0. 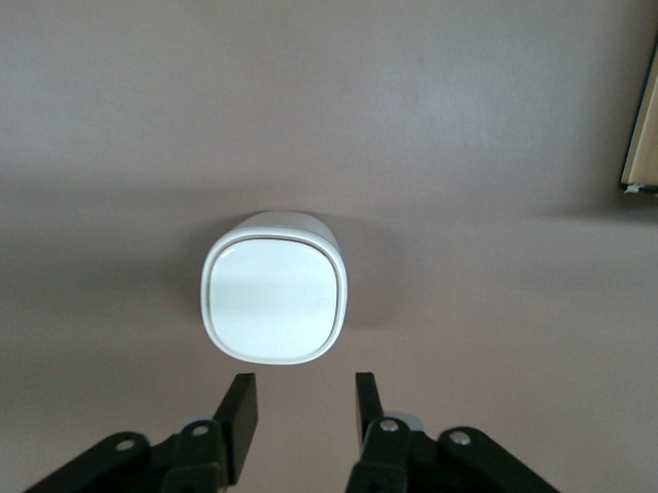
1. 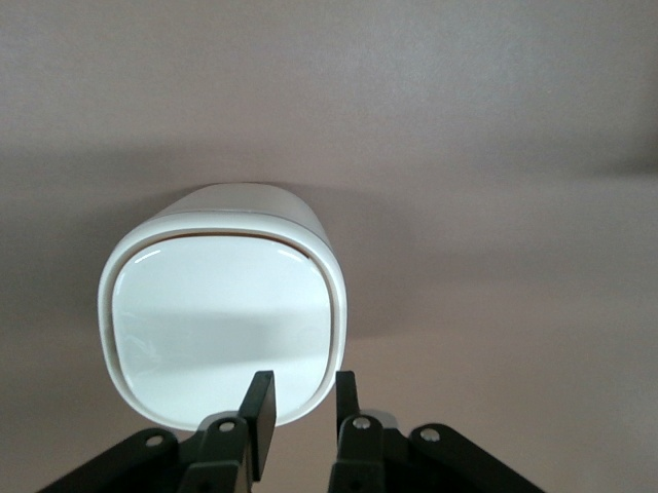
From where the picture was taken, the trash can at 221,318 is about 0.21m away.
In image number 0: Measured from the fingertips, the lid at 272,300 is 0.21m away.
